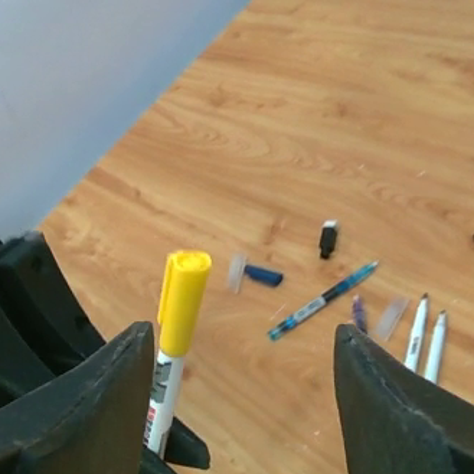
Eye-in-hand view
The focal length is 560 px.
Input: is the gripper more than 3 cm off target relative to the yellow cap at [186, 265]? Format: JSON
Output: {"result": false}
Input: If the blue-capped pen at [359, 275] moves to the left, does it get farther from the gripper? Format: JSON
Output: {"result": false}
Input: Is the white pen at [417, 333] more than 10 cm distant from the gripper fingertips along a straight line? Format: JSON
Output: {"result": true}
